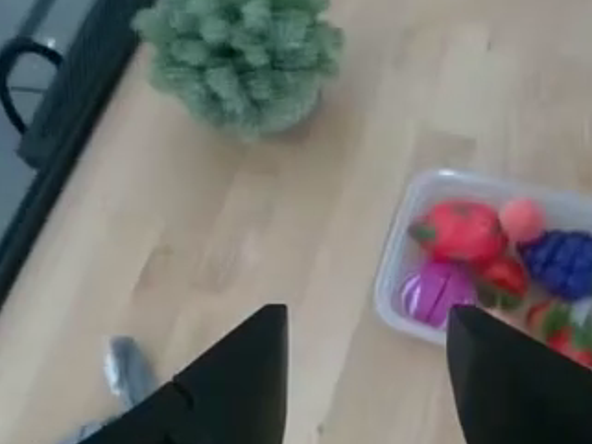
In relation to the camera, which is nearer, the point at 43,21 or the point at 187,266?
the point at 187,266

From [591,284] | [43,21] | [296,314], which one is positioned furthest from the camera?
[43,21]

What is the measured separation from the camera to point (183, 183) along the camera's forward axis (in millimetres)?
525

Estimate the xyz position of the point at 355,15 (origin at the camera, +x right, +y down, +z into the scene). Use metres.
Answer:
(0.055, -0.191, 0.555)

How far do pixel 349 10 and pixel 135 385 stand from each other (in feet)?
1.245

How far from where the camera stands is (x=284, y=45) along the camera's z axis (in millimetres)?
412

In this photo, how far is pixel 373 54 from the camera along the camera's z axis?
53.4 cm

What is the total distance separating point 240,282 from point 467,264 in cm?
17.8

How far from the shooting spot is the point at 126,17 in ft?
1.980

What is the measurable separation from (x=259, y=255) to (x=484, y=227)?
0.179 metres

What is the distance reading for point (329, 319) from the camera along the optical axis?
0.448 meters

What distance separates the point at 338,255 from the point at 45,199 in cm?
27.1

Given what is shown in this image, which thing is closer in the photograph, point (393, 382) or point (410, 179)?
point (393, 382)

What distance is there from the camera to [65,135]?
1.818 feet

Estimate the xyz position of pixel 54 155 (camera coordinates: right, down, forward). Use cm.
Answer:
(-21.7, -6.0, 54.7)

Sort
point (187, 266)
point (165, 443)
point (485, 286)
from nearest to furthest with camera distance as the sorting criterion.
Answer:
point (165, 443)
point (485, 286)
point (187, 266)

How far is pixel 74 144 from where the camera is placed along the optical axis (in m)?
0.558

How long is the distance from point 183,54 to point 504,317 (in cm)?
28.8

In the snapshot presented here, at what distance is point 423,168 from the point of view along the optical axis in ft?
1.571

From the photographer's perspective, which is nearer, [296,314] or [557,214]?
[557,214]

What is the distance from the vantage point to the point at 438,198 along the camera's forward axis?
0.420 m

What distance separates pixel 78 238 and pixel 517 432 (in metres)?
0.502

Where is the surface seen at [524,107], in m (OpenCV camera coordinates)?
(0.186, -0.093, 0.479)
